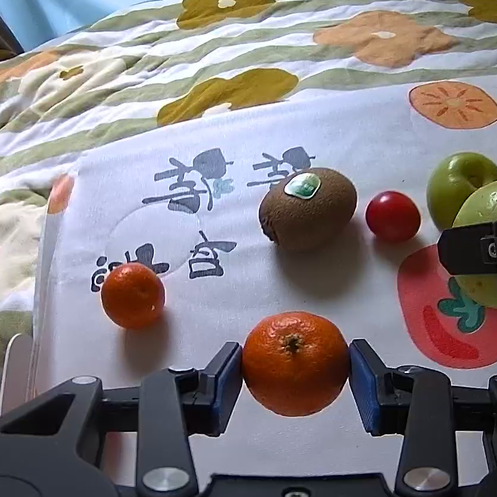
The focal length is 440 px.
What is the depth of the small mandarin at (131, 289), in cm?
23.6
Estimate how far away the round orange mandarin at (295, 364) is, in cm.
14.4
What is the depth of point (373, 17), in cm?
89.3
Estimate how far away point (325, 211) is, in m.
0.248
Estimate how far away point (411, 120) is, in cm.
34.4
